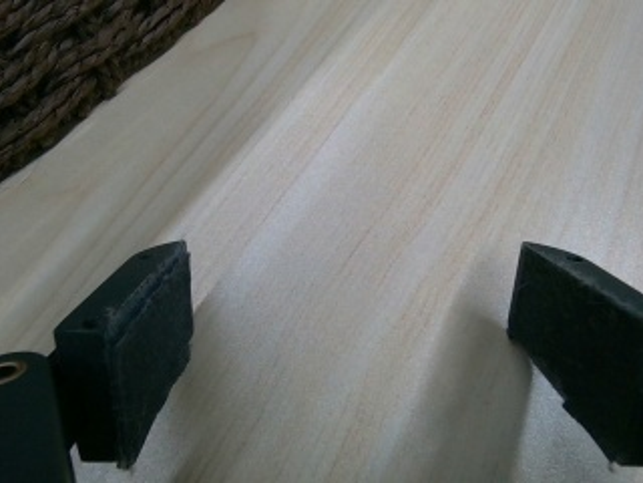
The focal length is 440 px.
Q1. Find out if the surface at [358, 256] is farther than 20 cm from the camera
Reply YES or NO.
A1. NO.

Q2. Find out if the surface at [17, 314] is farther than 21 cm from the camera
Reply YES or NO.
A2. NO.

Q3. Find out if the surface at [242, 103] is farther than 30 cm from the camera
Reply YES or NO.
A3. NO.

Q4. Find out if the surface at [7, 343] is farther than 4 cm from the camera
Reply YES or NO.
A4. YES.

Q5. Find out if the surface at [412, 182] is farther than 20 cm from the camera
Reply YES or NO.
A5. NO.

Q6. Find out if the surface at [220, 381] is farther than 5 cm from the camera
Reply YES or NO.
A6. YES.

